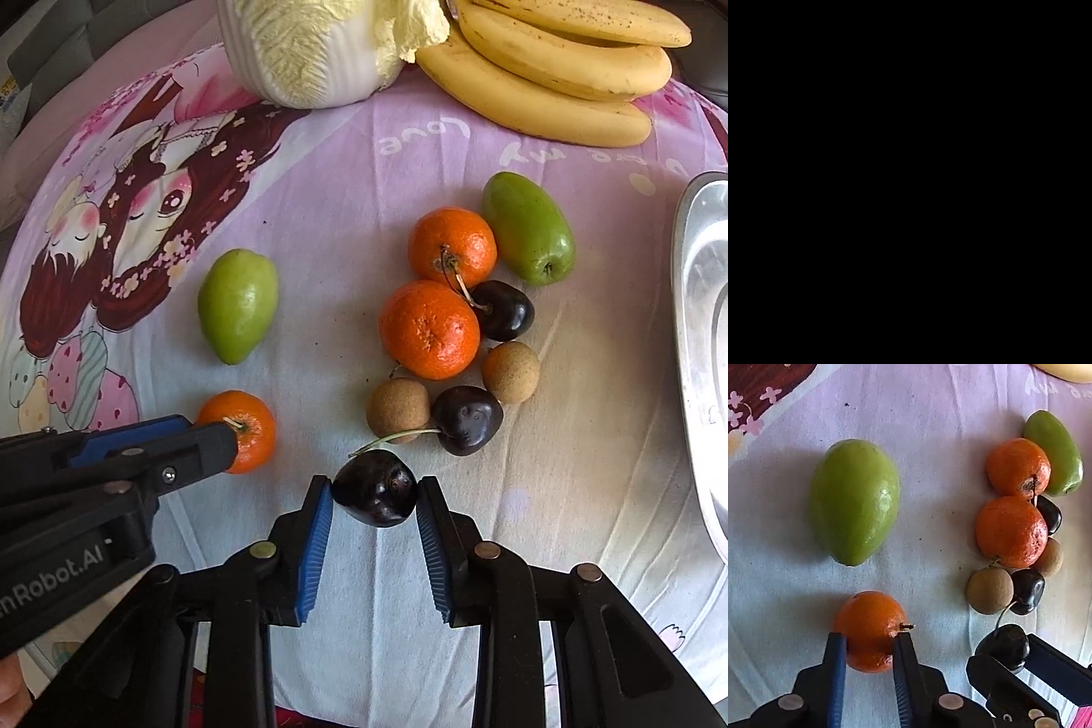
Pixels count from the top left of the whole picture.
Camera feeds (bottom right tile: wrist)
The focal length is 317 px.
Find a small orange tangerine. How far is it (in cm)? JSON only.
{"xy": [872, 627], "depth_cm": 12.8}
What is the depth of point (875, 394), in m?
0.152
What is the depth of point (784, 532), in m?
0.144
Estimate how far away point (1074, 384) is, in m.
0.202
